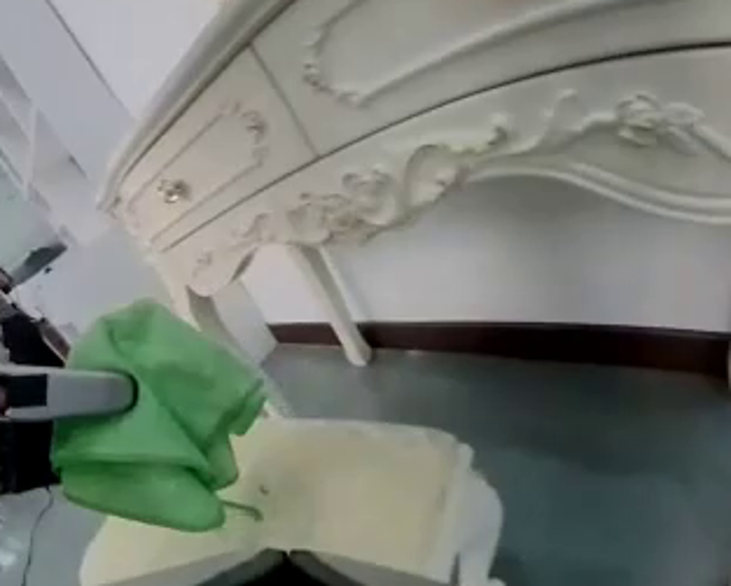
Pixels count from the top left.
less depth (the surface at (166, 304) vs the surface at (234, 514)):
the surface at (234, 514)
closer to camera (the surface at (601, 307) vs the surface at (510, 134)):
the surface at (510, 134)
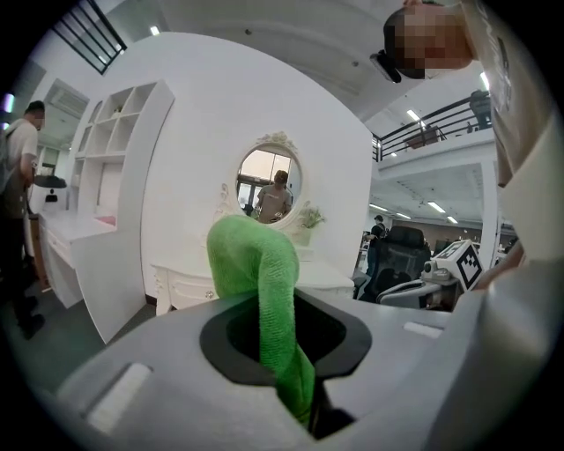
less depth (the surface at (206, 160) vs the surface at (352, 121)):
the surface at (206, 160)
